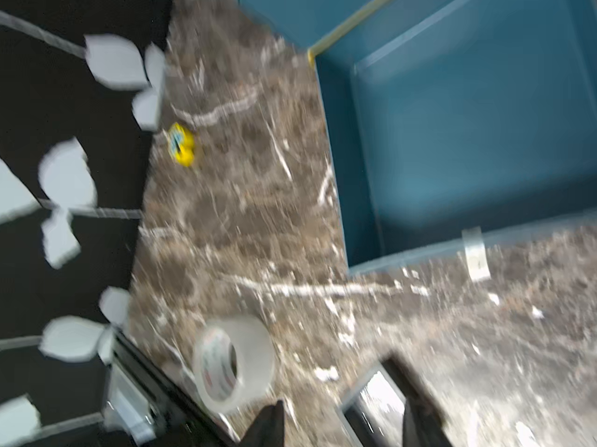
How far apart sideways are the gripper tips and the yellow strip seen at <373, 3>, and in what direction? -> Maybe 0.9 inches right.
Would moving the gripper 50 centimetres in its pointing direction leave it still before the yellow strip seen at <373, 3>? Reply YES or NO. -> NO
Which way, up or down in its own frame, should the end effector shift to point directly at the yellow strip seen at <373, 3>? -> Go up.
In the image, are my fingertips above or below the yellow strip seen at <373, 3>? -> The fingertips appear below the yellow strip seen at <373, 3> in the image.
